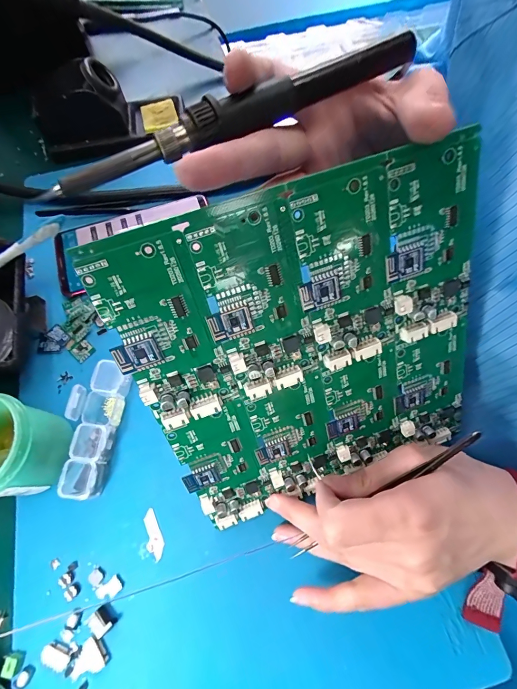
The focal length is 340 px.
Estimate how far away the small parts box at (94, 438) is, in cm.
24.9
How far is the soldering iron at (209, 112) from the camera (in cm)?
14.6
